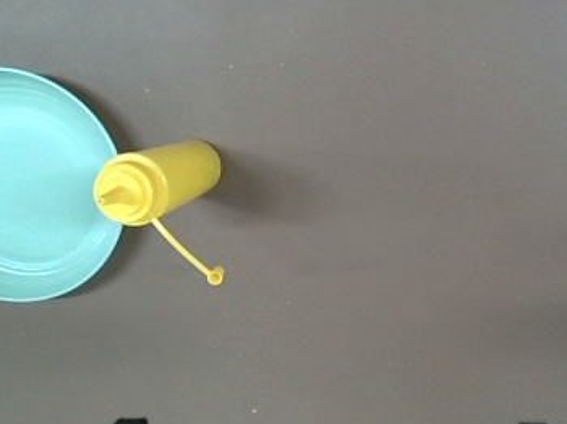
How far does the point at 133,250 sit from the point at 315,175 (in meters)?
0.18

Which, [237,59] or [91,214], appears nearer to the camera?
[237,59]

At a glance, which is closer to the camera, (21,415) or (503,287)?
(503,287)

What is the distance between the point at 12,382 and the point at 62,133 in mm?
244

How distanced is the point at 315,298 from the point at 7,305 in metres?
0.28

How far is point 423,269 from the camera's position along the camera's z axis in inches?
21.20

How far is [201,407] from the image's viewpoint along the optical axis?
602 millimetres

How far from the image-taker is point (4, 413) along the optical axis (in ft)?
2.08

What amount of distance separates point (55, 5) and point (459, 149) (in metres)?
0.35

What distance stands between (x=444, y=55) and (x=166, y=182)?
24.7 centimetres

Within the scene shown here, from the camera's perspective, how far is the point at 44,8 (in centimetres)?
55.0

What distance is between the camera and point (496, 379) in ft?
1.80

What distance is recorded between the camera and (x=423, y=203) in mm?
527

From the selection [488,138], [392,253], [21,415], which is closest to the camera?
[488,138]

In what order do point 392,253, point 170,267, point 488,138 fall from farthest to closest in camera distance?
1. point 170,267
2. point 392,253
3. point 488,138

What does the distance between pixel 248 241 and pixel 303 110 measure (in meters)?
0.12

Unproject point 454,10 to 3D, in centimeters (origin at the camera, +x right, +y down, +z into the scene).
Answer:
(13.8, -16.4, 49.3)

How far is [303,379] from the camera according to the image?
579mm

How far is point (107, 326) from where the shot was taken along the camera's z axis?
599mm

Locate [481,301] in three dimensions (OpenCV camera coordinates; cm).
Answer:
(17.5, 8.0, 53.6)

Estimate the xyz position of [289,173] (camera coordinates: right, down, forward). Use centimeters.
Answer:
(0.6, -3.2, 54.2)

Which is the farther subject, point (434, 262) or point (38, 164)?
point (38, 164)

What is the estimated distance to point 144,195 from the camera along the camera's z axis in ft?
1.33
